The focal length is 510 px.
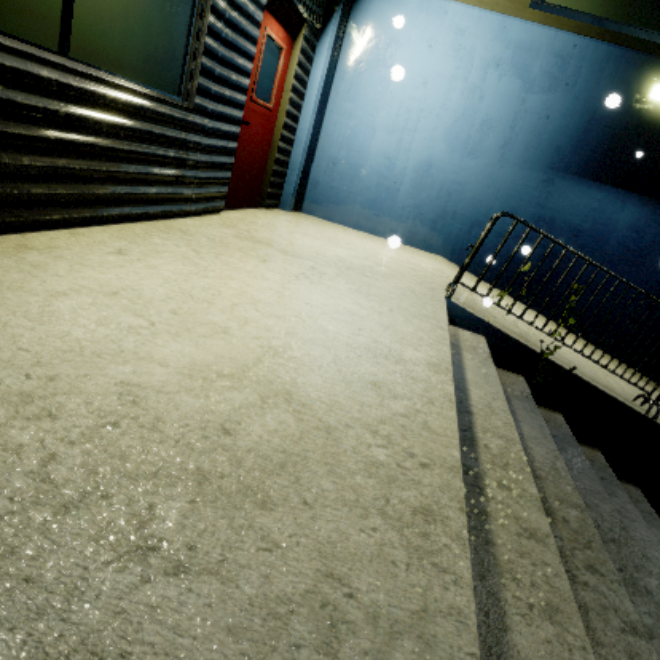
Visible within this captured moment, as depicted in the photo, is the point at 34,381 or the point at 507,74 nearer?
the point at 34,381

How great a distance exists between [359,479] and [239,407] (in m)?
0.53

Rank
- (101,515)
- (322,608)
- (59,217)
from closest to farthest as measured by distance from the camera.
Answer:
(322,608) → (101,515) → (59,217)

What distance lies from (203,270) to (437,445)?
217 cm

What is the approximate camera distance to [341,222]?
28.1 feet

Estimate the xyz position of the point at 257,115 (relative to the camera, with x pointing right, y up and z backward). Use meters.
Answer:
(-0.89, 2.66, -6.44)

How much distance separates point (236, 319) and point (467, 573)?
1804mm

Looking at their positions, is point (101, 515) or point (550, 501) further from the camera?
point (550, 501)

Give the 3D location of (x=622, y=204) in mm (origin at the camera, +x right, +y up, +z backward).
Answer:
(4457, 1893, -7678)

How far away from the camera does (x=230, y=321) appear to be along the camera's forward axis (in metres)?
2.71

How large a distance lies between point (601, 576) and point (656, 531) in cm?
263

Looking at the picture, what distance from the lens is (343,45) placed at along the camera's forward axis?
791cm

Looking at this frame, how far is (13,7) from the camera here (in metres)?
2.80

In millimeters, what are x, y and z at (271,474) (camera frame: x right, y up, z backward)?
(-174, -439, -1541)

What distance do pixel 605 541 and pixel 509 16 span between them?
727 centimetres

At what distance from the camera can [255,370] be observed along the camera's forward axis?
7.26ft

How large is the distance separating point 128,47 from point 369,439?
3469mm

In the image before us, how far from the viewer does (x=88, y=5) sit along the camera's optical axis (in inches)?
130

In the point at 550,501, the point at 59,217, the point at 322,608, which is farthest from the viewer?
the point at 59,217

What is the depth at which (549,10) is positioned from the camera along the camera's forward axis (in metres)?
7.26

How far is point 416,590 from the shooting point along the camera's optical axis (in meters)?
1.24

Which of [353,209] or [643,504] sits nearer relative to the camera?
[643,504]

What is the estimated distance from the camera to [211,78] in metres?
4.82
